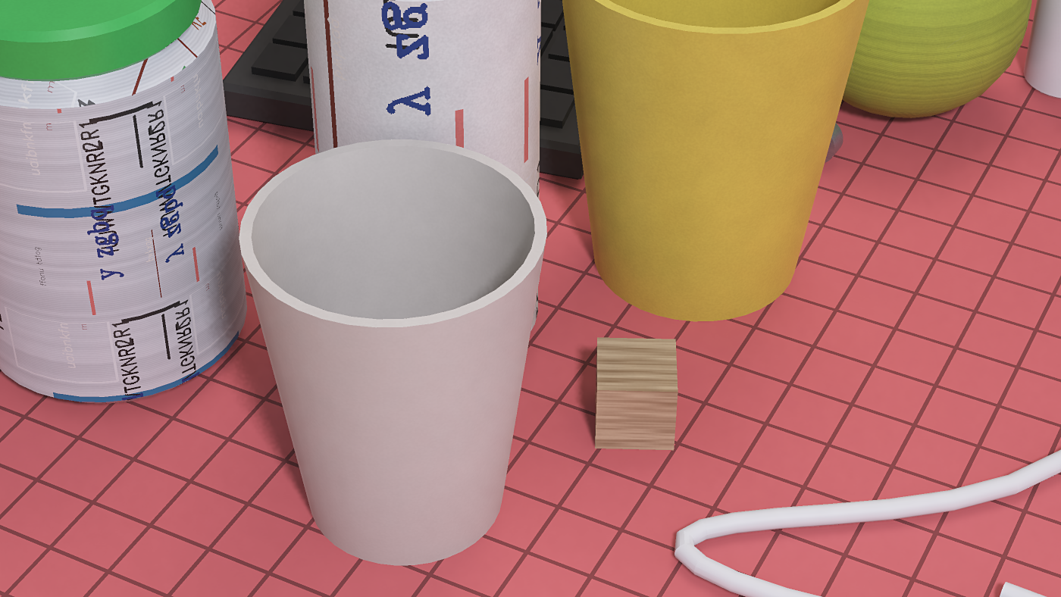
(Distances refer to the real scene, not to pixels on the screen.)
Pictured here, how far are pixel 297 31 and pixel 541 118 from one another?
0.100 meters

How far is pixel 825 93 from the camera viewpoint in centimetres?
57.5

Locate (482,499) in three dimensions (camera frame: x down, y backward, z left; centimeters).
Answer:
(5.3, -54.1, 1.3)

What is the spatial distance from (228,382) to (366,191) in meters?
0.094

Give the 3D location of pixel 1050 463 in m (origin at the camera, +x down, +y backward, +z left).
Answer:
(0.046, -0.569, -0.145)

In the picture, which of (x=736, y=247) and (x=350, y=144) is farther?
(x=736, y=247)

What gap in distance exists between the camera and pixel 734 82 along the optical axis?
1.820 feet

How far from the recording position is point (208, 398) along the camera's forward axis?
0.596 meters

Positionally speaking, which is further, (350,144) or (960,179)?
(960,179)

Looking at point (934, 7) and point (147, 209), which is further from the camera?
point (934, 7)

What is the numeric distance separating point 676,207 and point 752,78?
52 millimetres

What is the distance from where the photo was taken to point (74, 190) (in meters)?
0.538

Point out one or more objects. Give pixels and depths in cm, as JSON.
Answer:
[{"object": "cup", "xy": [406, 386], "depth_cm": 49.3}]

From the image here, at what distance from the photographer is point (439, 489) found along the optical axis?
52.5 cm

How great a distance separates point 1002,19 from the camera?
2.188 feet

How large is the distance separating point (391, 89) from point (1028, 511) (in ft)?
0.686

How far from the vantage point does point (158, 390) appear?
0.589 m

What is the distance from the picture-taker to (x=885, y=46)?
66.4 cm
